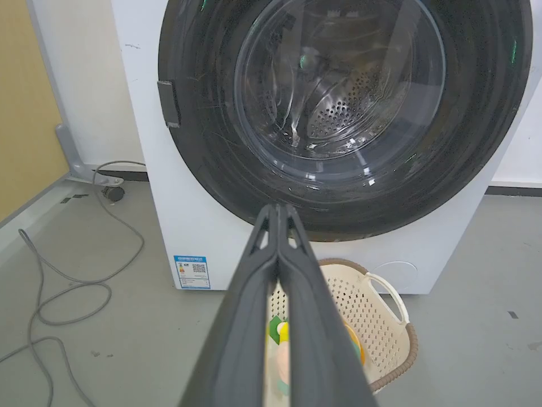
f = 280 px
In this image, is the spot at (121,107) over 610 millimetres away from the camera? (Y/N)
Y
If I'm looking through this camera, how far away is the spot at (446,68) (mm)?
363 millimetres
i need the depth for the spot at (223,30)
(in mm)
346 millimetres
